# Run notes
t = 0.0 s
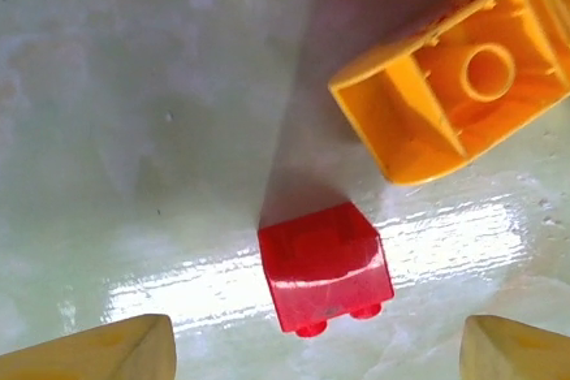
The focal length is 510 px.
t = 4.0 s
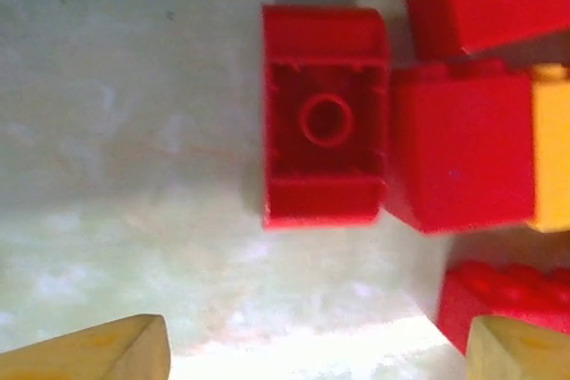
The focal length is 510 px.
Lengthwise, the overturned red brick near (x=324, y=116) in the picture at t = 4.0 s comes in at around 2 inches.
